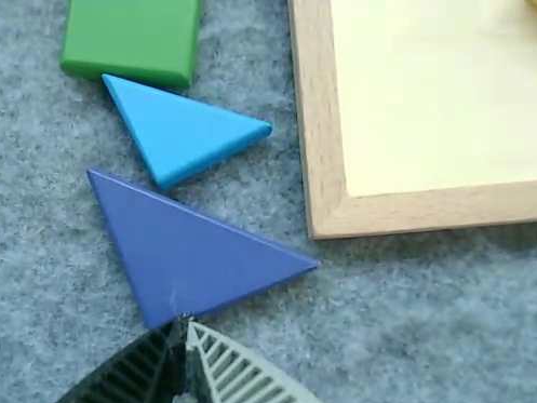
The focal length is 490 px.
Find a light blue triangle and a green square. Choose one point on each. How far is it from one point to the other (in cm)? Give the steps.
Light blue triangle: at (180, 136), depth ≈ 12.7 cm
Green square: at (133, 38), depth ≈ 12.9 cm
Gap across the image ≈ 2.9 cm
Depth gap = 12.9 - 12.7 = 0.2 cm
Distance = sqrt(gap across the image^2 + depth gap^2) = sqrt(2.9^2 + 0.2^2) = 2.9 cm
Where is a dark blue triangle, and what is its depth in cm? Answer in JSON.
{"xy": [185, 253], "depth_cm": 12.4}
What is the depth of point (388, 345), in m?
0.13
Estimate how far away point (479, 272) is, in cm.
12.8
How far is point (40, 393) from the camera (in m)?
0.13
